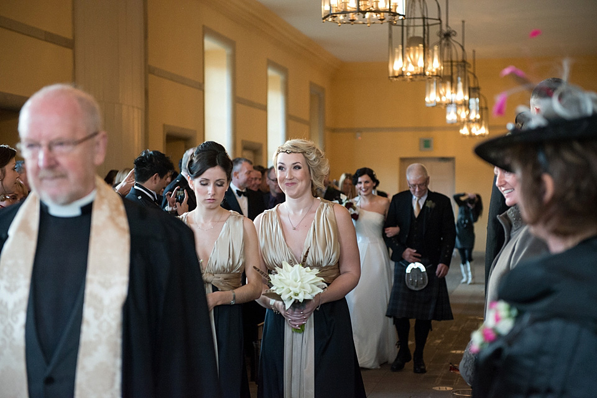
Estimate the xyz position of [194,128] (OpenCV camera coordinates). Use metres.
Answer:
(-1.68, -1.15, 11.27)

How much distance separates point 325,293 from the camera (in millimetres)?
3797

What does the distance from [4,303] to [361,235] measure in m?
5.30

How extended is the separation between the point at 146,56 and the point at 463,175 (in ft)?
40.3

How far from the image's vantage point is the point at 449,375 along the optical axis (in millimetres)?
6344

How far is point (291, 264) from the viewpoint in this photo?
3959 millimetres

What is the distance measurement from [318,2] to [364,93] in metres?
7.06

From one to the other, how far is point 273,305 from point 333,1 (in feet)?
11.1

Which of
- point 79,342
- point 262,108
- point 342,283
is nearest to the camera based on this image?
point 79,342

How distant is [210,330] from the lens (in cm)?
224

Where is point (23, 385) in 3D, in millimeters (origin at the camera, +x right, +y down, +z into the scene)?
(-823, 558, 2072)

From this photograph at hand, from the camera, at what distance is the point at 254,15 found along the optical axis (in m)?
13.0

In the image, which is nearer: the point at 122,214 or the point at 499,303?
the point at 499,303

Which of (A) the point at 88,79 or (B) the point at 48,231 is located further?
(A) the point at 88,79

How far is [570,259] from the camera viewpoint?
1.58 m

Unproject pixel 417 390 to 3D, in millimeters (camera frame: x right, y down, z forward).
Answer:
(1002, 1616, 5824)

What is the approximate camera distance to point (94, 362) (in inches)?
80.7

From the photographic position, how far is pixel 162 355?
84.6 inches

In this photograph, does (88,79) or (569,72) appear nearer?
(569,72)

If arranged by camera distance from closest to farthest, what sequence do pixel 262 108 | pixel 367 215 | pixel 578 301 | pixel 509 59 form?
pixel 578 301 < pixel 367 215 < pixel 262 108 < pixel 509 59

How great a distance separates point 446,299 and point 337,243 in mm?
2920

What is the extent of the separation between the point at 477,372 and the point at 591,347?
0.38m

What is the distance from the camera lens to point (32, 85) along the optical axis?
24.9ft
